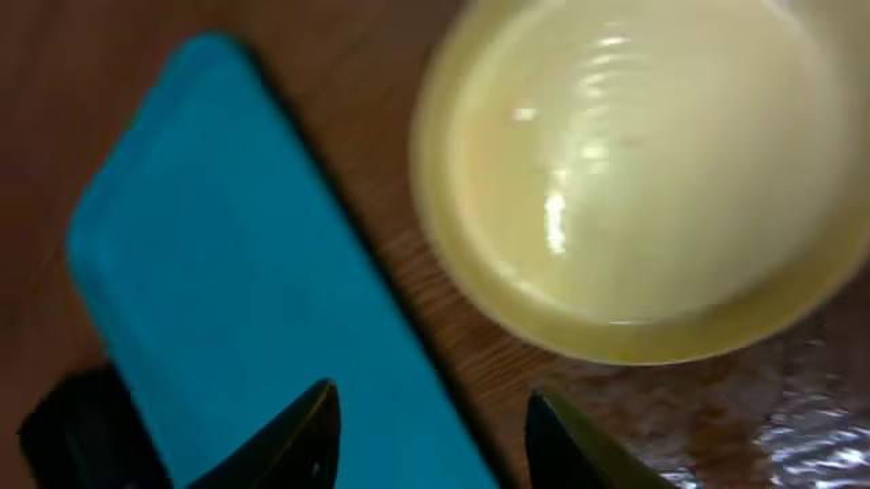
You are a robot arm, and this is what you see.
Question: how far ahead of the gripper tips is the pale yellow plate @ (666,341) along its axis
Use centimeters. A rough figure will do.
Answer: 9

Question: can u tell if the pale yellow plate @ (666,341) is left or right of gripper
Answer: right

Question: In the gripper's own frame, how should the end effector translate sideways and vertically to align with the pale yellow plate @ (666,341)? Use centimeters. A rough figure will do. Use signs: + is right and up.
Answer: (11, -5)

